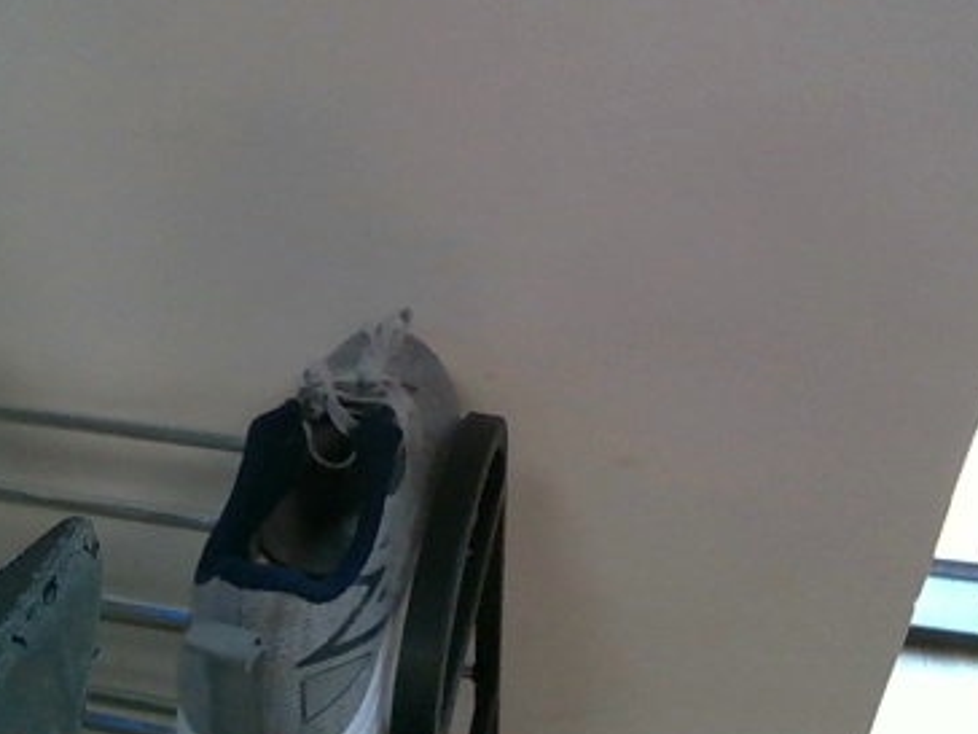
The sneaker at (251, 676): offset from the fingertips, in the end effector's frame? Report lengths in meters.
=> 0.077 m left; 0.212 m down; 0.171 m forward
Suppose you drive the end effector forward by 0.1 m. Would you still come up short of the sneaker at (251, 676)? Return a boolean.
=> True
